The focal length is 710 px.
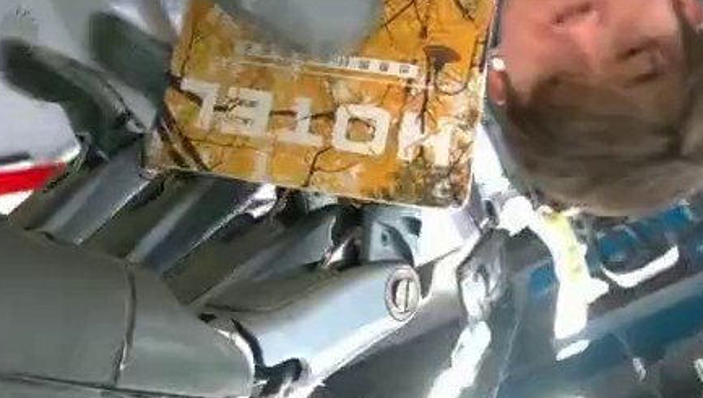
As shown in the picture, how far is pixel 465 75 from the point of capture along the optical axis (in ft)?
0.383

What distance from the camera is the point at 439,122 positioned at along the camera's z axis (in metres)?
0.117

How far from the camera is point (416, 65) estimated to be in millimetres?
117

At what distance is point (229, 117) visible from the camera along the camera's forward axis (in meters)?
0.120

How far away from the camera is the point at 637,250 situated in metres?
1.975

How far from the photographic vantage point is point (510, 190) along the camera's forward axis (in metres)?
1.825

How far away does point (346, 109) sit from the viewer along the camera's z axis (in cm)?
11.8

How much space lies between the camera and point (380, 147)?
11.8 centimetres
